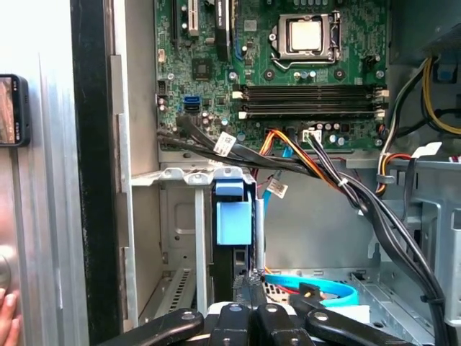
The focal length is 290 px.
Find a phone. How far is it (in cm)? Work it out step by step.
Location: (15, 111)
Endpoints: (15, 75), (15, 146)
Span in pixels = 146 - 75 = 71 px
Actual span ~ 7.7 cm
Depth = focal length * actual span / span in pixels = 290 * 7.7 / 71 = 31.5 cm
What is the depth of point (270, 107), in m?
0.297
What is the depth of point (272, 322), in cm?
10.0
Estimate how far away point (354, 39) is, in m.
0.298
